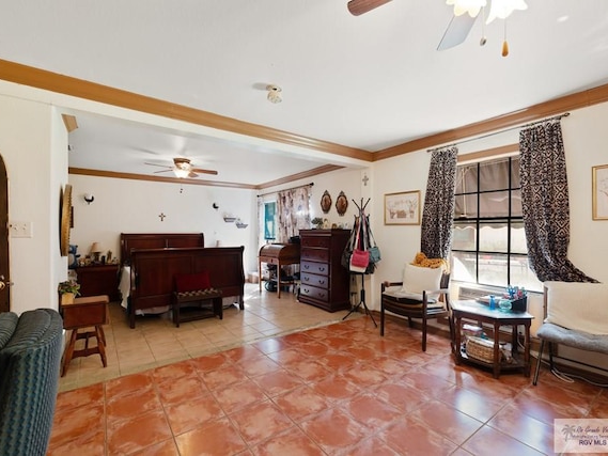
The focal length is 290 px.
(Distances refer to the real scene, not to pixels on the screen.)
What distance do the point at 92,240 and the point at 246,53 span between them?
5.37 m

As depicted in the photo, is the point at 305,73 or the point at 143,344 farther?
the point at 143,344

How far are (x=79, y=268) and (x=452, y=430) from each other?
5.70 m

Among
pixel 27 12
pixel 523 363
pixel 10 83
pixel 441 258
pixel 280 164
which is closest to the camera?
pixel 27 12

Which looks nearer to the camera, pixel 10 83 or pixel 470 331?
pixel 10 83

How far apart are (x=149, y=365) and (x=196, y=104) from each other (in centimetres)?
256

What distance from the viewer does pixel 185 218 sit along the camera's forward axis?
6684mm

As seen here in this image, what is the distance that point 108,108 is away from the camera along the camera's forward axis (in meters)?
2.46

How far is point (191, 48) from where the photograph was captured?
1.97 metres

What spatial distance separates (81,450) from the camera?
1689 millimetres

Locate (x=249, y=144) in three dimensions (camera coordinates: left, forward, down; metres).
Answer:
(0.64, 3.42, -0.98)

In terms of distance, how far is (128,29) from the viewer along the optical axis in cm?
176

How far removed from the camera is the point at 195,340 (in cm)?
340

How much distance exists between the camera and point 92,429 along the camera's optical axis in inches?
73.3

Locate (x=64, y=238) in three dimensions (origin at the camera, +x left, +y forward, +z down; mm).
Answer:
(2154, 2556, 96)

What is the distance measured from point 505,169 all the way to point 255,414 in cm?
353

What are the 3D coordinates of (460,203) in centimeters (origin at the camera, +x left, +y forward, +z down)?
(-195, 378, -31)

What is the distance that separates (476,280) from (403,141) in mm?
2009

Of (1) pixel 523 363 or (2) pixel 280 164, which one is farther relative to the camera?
(2) pixel 280 164

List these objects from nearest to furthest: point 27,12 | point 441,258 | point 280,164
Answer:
point 27,12 → point 441,258 → point 280,164

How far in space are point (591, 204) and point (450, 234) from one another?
1247mm

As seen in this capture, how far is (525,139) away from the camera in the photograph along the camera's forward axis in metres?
3.04

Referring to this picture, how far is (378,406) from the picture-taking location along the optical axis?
86.7 inches
